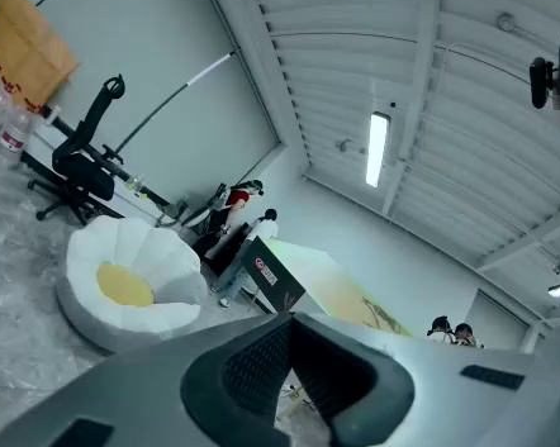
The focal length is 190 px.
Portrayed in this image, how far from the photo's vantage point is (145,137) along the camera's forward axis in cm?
166.1

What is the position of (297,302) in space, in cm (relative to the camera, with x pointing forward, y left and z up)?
(13.4, -1.2, -5.8)

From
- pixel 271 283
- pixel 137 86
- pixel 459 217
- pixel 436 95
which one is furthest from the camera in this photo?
pixel 459 217

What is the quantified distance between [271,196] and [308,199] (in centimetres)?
69.0

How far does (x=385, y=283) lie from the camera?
8.294 ft

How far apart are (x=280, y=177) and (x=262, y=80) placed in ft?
5.403

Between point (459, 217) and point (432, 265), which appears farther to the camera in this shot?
point (432, 265)

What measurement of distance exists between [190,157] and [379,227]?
3.005 metres

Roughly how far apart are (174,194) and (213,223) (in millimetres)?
659

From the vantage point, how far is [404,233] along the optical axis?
9.129 ft

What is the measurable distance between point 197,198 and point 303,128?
197.5 centimetres

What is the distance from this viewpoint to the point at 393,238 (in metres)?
2.795

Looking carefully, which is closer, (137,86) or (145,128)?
(137,86)

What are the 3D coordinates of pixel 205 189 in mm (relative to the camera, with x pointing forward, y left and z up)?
(2604, 1055, 485)

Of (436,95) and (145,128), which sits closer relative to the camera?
(436,95)

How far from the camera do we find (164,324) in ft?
2.364

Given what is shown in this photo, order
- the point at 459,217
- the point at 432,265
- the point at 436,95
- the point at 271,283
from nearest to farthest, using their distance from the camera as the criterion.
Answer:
the point at 271,283
the point at 436,95
the point at 459,217
the point at 432,265

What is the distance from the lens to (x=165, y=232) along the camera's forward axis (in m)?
1.120

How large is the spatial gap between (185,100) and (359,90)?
1864 millimetres

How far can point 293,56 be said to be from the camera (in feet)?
5.870

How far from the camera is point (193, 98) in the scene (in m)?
1.804

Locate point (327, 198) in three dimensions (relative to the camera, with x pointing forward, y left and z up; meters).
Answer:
(3.450, -0.881, 0.473)

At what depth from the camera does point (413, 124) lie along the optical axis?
137.4 cm
